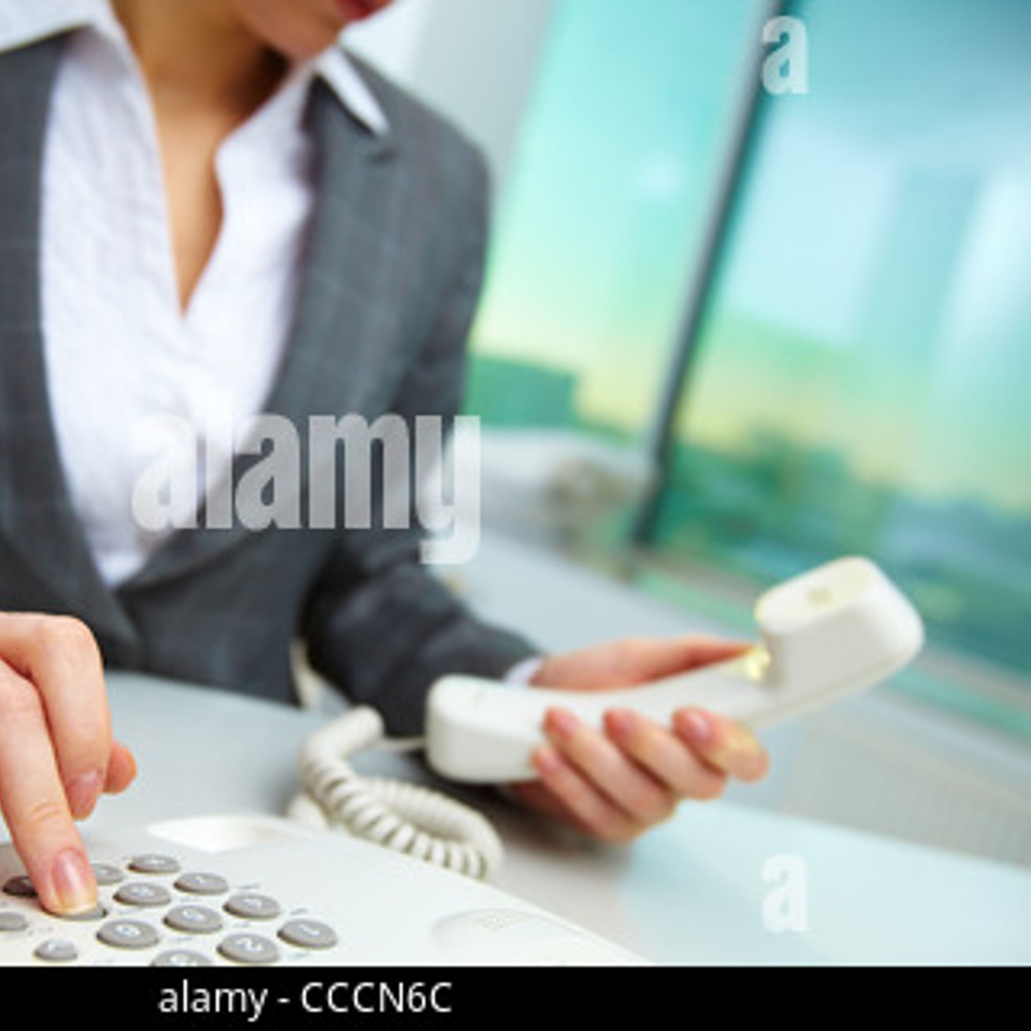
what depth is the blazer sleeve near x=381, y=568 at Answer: 93.6 cm.
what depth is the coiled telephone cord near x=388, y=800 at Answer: 67.8 cm.
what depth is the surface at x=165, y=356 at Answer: 83.6 cm.
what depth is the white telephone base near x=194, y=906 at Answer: 49.2 cm.
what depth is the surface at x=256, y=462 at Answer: 80.6 cm.
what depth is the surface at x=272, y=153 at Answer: 91.4 cm.
